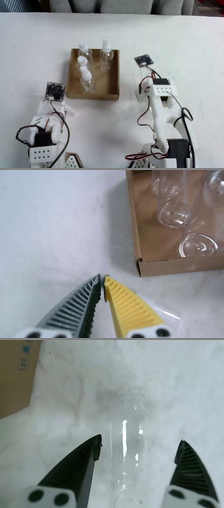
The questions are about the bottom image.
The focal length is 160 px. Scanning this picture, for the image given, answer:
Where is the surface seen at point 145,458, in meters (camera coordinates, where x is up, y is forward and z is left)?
(-0.035, 0.163, -0.031)

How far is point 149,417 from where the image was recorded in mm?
152

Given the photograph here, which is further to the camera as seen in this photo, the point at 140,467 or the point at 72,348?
the point at 140,467

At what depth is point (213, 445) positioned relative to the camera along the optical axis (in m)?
0.162

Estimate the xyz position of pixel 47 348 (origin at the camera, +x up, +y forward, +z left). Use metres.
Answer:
(0.063, 0.131, 0.056)

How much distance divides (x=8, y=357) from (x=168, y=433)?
5.54 inches

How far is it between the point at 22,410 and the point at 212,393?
17.6 cm

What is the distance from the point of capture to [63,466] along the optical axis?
0.314ft

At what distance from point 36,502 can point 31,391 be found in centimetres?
10.4

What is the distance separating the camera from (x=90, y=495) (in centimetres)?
17.3

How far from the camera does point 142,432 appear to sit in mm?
156

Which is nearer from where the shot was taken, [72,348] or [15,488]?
[72,348]

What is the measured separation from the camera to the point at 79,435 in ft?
0.504

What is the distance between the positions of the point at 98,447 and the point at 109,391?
0.174ft

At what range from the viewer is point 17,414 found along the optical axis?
0.480 feet

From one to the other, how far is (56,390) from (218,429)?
16.0 centimetres

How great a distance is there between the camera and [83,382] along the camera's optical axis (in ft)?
0.460

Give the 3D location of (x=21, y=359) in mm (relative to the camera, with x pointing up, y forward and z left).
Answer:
(44, 108, 65)

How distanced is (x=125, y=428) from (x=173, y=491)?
8.5 centimetres

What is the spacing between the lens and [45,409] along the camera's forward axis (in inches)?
5.74
